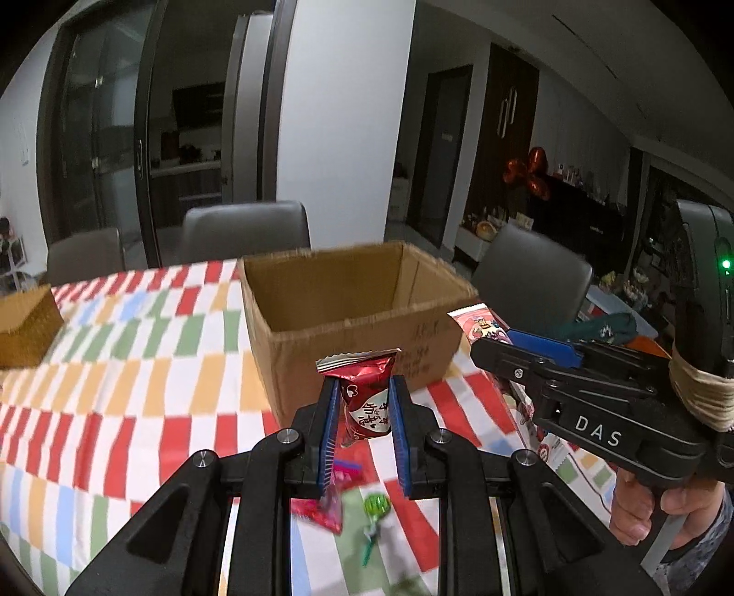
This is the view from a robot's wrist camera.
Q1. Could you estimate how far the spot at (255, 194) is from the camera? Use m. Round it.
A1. 1.3 m.

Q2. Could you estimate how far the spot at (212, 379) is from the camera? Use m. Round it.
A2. 0.3 m.

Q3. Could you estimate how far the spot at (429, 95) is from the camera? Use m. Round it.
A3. 2.6 m.

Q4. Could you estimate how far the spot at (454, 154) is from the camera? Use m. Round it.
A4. 2.6 m.

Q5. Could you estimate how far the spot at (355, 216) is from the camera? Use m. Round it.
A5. 1.4 m.

